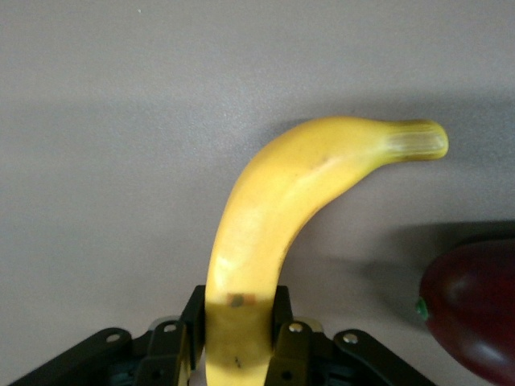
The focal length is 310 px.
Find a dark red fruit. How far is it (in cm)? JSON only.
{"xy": [471, 314], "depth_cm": 11.6}
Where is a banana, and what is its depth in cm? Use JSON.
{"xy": [273, 201], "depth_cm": 12.6}
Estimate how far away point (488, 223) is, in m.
0.147
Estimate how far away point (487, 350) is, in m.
0.112
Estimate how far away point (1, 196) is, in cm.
22.1
